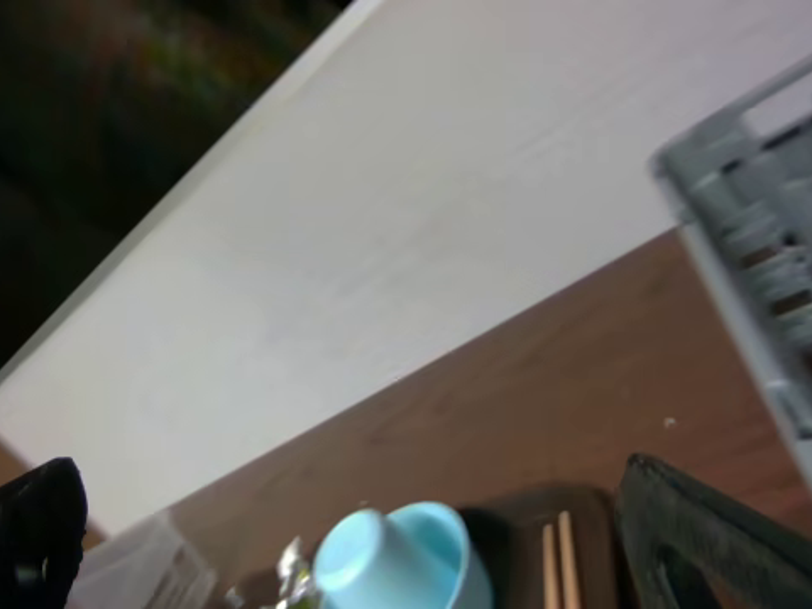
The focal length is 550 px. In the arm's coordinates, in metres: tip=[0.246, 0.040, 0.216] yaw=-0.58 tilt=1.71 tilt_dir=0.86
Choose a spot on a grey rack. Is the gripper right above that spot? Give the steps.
Grey rack: at (792, 269)
Where the gripper would land: below the image
Error right in the image: about 0.219 m
Error up in the image: about 0.276 m
Image right, in the arm's axes = (cos(yaw), sin(yaw)) = (cos(-0.58), sin(-0.58)) = (0.836, -0.548)
Image up, in the arm's axes = (-sin(yaw), cos(yaw)) = (0.548, 0.836)
Move = error right * image right + error up * image up = 0.219 * (0.836, -0.548) + 0.276 * (0.548, 0.836) = (0.334, 0.111) m
Goal = tip + move = (0.246, 0.040) + (0.334, 0.111) = (0.580, 0.151) m
Distance to move = sqrt(0.334^2 + 0.111^2) = 0.352 m
Lined up (within 0.02 m)? 0.352 >= 0.02, so no
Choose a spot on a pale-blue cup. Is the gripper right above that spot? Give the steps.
Pale-blue cup: at (398, 560)
Where the gripper would land: below the image
Error right in the image: about -0.086 m
Error up in the image: about 0.192 m
Image right, in the arm's axes = (cos(yaw), sin(yaw)) = (cos(-0.58), sin(-0.58)) = (0.836, -0.548)
Image up, in the arm's axes = (-sin(yaw), cos(yaw)) = (0.548, 0.836)
Move = error right * image right + error up * image up = -0.086 * (0.836, -0.548) + 0.192 * (0.548, 0.836) = (0.033, 0.208) m
Goal = tip + move = (0.246, 0.040) + (0.033, 0.208) = (0.279, 0.248) m
Distance to move = sqrt(0.033^2 + 0.208^2) = 0.211 m
Lined up (within 0.02 m)? 0.211 >= 0.02, so no
